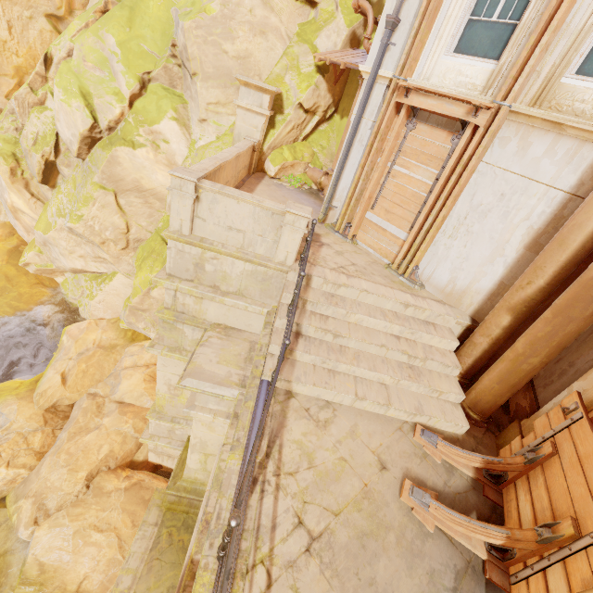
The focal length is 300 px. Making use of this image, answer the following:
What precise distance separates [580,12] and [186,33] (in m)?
10.2

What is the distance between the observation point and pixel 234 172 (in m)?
8.34

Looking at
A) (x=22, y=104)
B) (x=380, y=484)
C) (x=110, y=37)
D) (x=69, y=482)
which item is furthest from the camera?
(x=22, y=104)

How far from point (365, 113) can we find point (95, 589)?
13782mm

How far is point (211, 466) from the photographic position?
752cm

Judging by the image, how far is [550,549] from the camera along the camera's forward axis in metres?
3.17

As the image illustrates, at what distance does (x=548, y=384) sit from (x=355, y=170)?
606 cm

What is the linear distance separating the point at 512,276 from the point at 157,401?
30.3 ft

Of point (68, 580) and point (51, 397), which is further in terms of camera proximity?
point (51, 397)

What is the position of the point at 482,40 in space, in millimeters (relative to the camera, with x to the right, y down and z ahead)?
(3556, -4904, 5676)

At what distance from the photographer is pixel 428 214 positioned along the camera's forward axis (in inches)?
257

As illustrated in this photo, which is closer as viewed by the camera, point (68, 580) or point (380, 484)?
point (380, 484)

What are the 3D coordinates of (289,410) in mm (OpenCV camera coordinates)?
(-106, 1727, 4512)

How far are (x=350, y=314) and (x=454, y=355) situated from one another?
2238mm

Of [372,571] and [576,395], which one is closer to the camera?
[372,571]

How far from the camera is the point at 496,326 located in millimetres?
5426

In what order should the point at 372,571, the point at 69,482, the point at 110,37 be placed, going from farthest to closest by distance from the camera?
1. the point at 110,37
2. the point at 69,482
3. the point at 372,571

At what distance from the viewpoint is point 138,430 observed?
10031 mm

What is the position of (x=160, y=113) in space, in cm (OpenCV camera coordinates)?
(-492, -663, 1075)

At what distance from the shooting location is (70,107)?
34.8 feet

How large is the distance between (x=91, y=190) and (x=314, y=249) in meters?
9.56

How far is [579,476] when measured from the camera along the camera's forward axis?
3324 millimetres

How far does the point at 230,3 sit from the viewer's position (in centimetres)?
941
